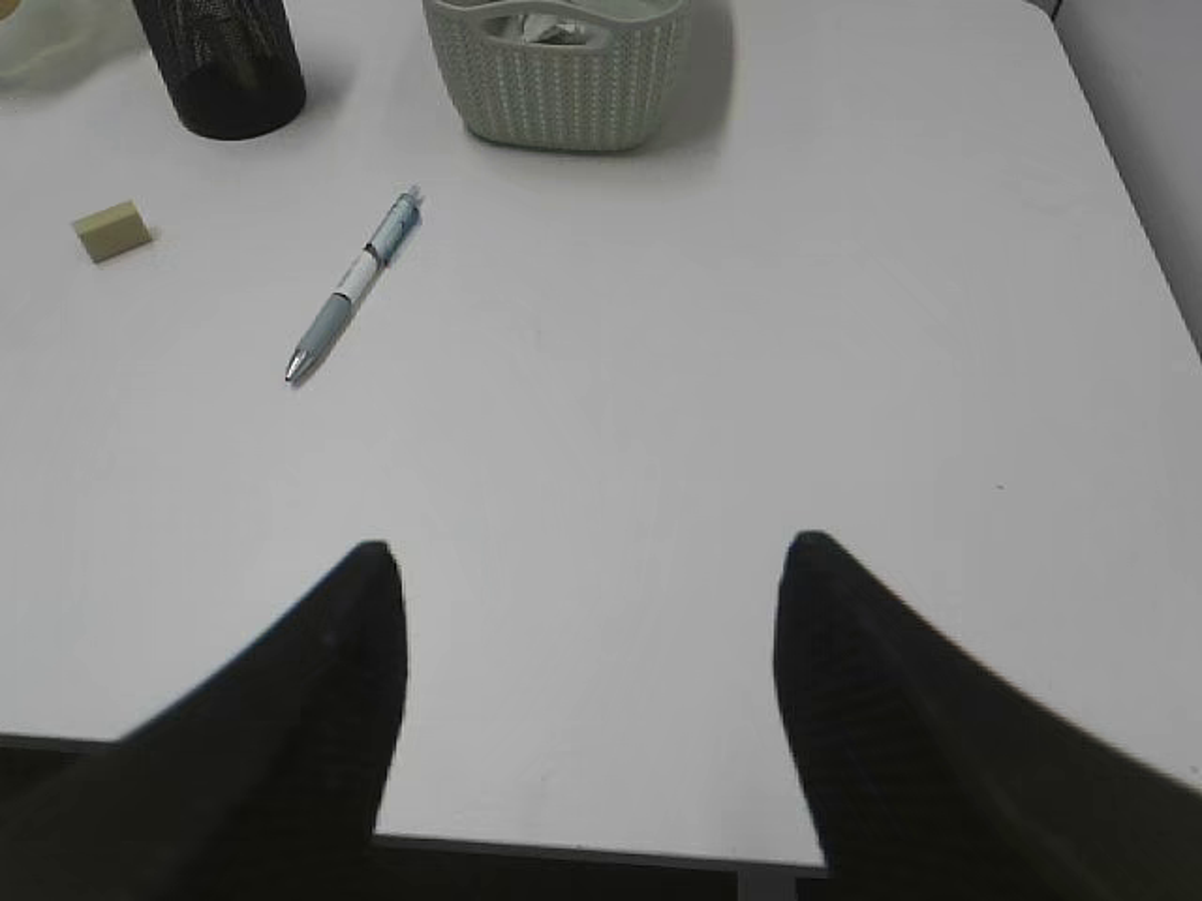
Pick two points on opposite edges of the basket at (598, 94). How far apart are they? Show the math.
Actual size ≈ 13.1 cm
Edges: (444, 76), (678, 76)
Size in pixels = 678 - 444 = 234 px
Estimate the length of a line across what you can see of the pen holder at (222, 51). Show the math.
Actual size ≈ 7.4 cm
Edges: (163, 76), (292, 42)
Size in pixels = sqrt((292 - 163)^2 + (76 - 42)^2) = 133 px
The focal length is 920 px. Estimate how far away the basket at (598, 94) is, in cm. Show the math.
Distance from the camera = focal length * actual size / size in pixels = 920 * 13.1 / 234 = 51.5 cm
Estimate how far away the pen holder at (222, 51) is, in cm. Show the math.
Distance from the camera = focal length * actual size / size in pixels = 920 * 7.4 / 133 = 51.2 cm
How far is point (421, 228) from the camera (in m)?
0.50
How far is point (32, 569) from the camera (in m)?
0.37
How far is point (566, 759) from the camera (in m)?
0.33
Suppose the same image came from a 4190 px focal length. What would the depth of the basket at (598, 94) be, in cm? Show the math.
Distance from the camera = focal length * actual size / size in pixels = 4190 * 13.1 / 234 = 234.6 cm
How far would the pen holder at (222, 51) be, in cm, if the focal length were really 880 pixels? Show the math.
Distance from the camera = focal length * actual size / size in pixels = 880 * 7.4 / 133 = 49.0 cm
